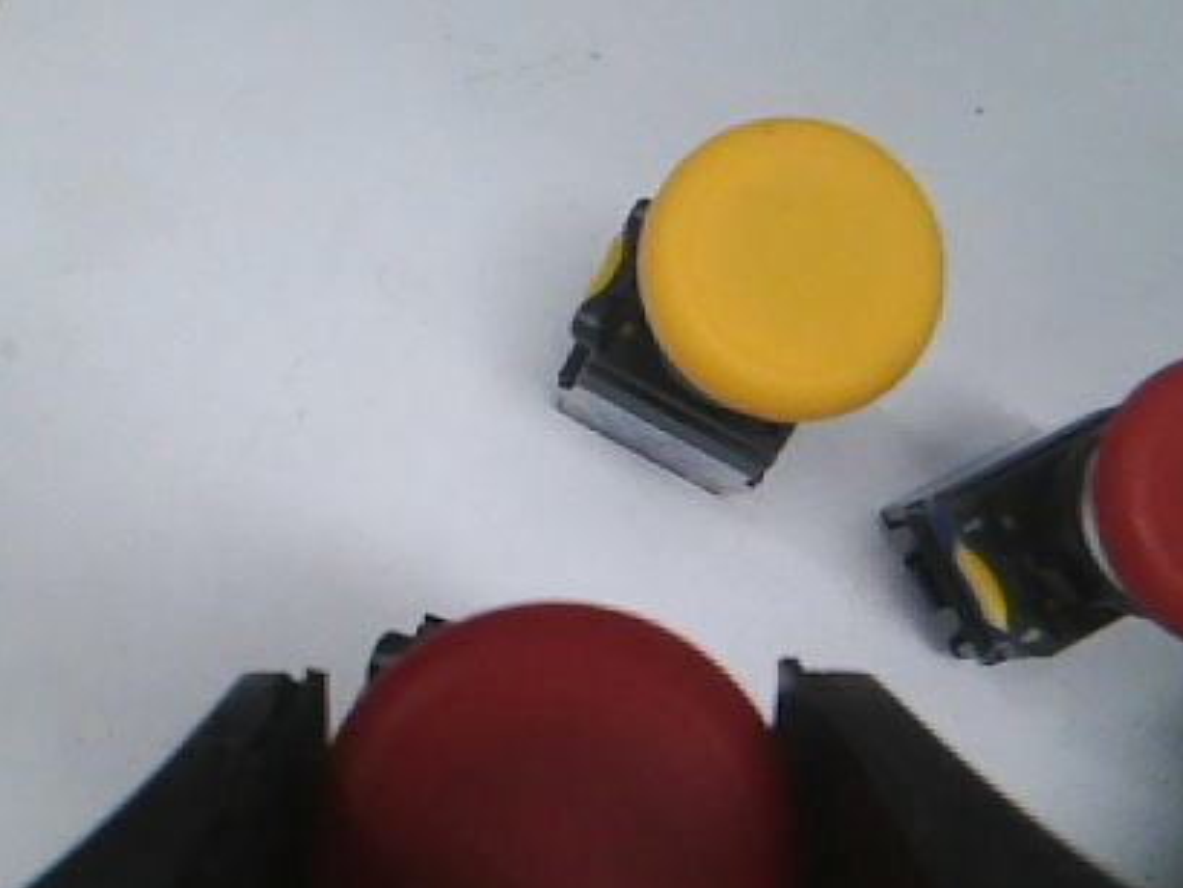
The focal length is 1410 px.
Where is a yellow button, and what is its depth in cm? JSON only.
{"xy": [791, 244], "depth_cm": 17.4}
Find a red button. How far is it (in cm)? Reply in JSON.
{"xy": [553, 860], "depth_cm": 10.5}
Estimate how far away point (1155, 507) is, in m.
0.175
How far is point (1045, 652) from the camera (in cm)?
21.0
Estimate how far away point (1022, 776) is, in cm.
24.5
